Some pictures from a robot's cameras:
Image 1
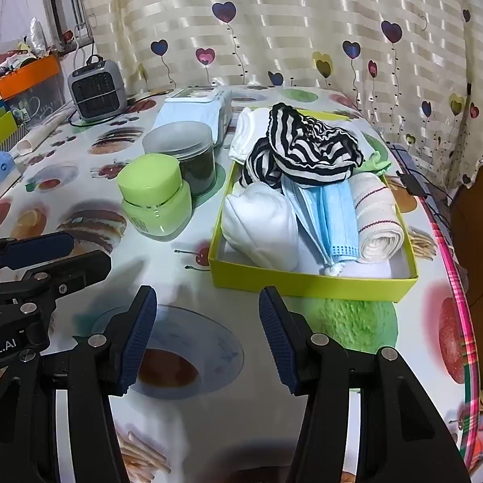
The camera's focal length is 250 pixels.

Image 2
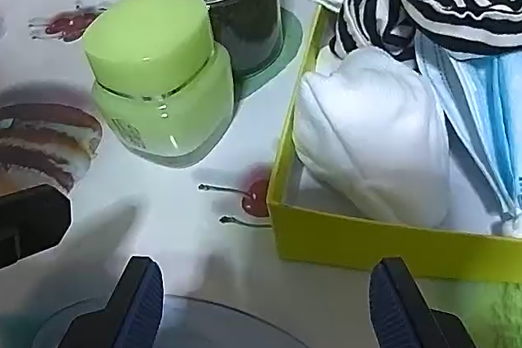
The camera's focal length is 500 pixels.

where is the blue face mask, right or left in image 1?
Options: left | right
right
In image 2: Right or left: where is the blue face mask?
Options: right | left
right
